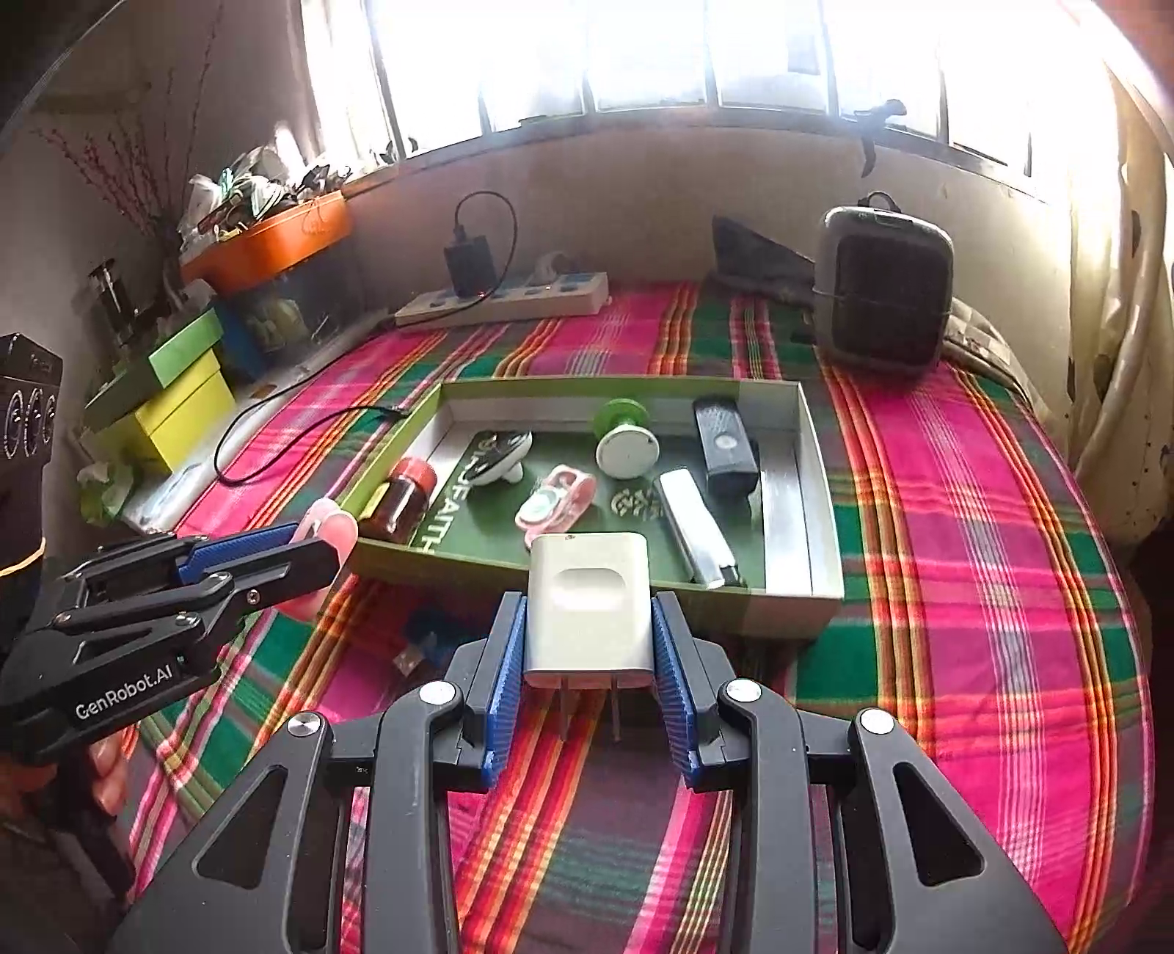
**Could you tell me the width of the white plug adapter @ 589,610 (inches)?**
1.2 in

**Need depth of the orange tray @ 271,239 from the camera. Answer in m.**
0.398 m

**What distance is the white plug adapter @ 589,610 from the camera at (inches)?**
4.4 in

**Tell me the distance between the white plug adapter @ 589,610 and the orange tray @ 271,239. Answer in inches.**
23.6 in

